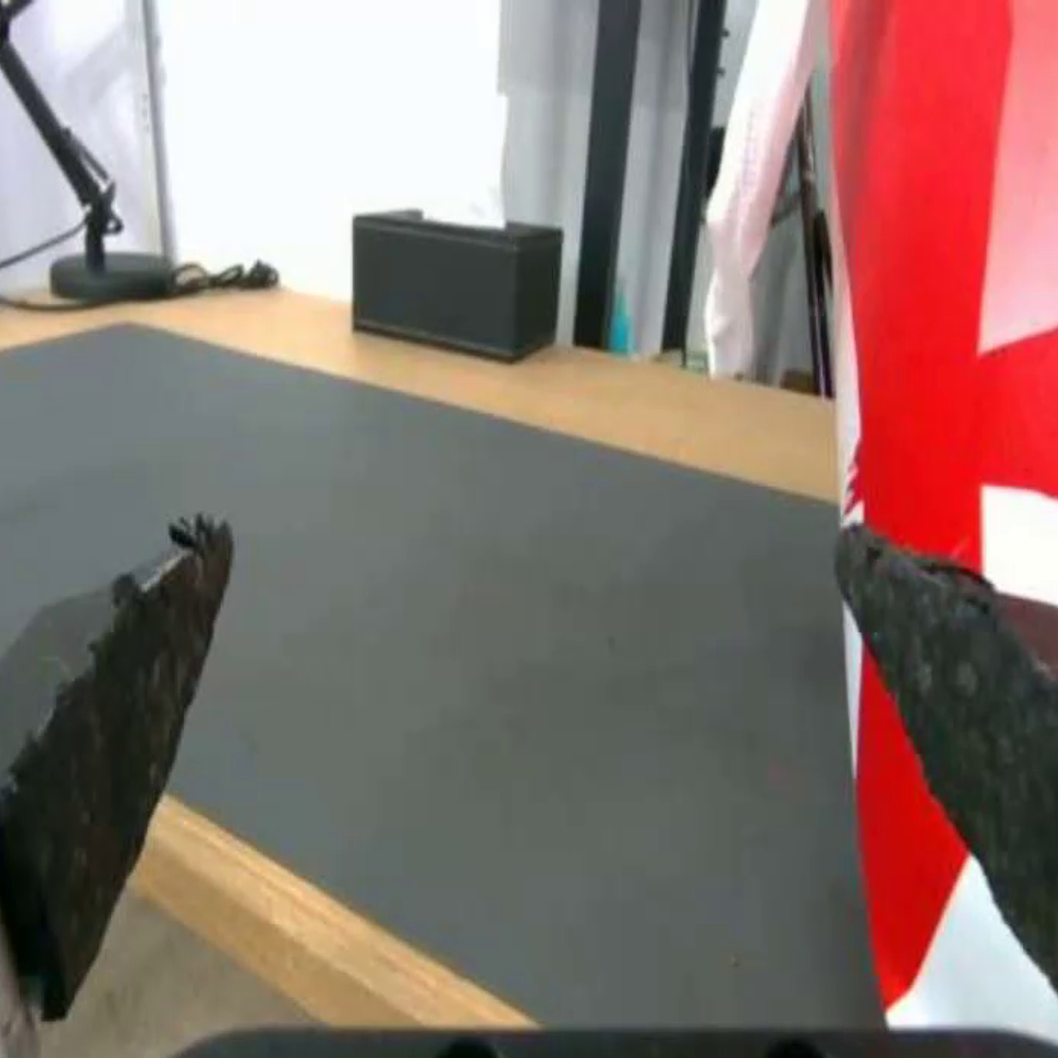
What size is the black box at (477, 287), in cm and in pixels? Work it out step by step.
Physical size ≈ 22.3 cm
Opposite edges: (353, 273), (557, 297)
Size in the image = √((557 - 353)² + (297 - 273)²) = 205 px
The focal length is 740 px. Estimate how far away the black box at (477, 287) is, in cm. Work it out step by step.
Distance from the camera = focal length · physical size / size in the image = 740 · 22.3 / 205 = 80.5 cm
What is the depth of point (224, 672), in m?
0.331
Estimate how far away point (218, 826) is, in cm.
26.1
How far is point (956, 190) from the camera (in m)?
0.162
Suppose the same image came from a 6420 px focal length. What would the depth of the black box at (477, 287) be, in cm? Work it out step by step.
Distance from the camera = focal length · physical size / size in the image = 6420 · 22.3 / 205 = 698.4 cm
